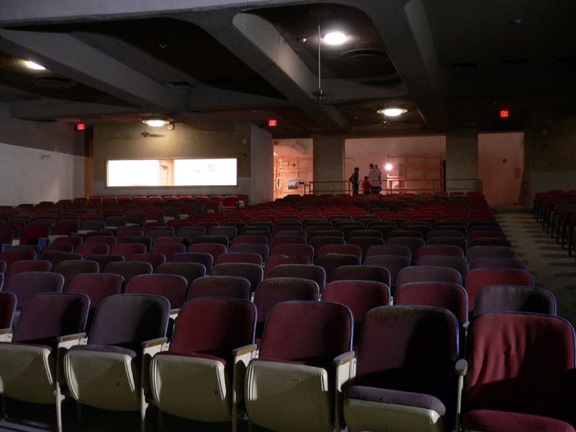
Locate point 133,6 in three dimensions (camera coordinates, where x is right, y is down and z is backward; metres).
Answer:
(-2.05, -2.79, -6.97)

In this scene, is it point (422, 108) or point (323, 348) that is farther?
point (422, 108)

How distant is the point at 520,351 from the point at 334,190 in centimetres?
1766

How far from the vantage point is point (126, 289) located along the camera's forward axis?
434 cm

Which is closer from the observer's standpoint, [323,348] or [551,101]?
[323,348]

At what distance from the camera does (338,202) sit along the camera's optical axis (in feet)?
45.0

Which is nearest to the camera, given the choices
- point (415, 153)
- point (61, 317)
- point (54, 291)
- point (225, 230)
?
point (61, 317)

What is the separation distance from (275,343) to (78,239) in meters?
5.14

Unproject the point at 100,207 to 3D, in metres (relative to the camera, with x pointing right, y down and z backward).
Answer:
(-4.50, -0.20, -12.56)

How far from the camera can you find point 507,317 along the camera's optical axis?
2.71 m

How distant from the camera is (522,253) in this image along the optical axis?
874 centimetres

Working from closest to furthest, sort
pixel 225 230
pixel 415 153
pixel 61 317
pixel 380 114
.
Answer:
1. pixel 61 317
2. pixel 225 230
3. pixel 380 114
4. pixel 415 153

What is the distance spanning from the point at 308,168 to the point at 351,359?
953 inches

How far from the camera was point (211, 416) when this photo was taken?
288 cm

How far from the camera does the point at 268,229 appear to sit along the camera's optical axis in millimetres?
8055

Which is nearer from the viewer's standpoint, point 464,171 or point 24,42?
point 24,42

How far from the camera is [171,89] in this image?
13.7 metres

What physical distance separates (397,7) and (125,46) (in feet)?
18.6

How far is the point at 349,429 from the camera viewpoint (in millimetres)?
2646

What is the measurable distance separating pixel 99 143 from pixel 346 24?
39.9 ft

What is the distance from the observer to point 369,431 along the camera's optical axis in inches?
101

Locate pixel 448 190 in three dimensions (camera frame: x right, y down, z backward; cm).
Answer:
(588, -93, -1916)

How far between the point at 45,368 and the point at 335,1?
5433 millimetres
